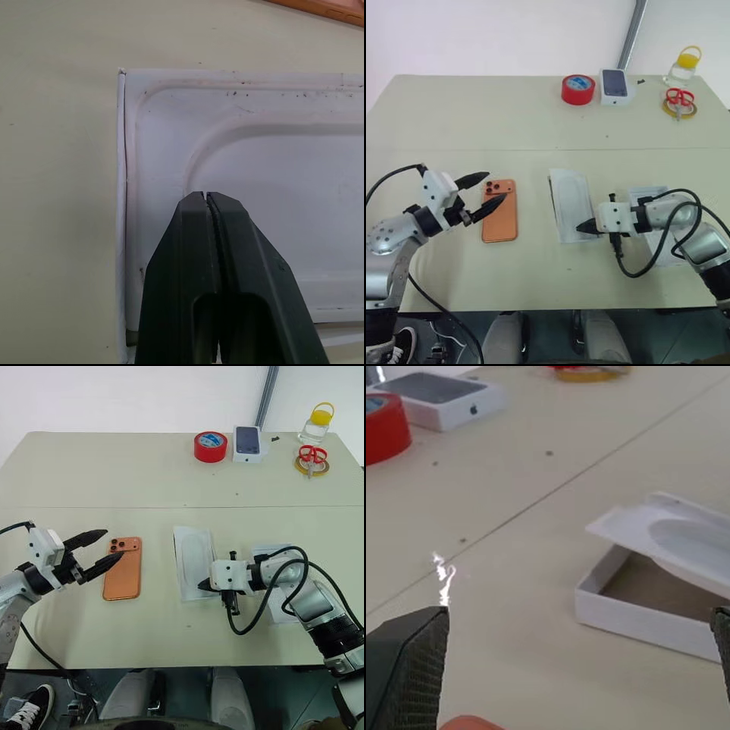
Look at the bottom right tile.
the surface at (673, 660) range from camera = 23.9 centimetres
distance from the surface at (673, 660) to the white box at (638, 611) = 2.8 centimetres
range the surface at (549, 656) to the surface at (717, 502) = 18.3 centimetres
3D dist the surface at (574, 501) to the surface at (653, 444) = 12.1 centimetres
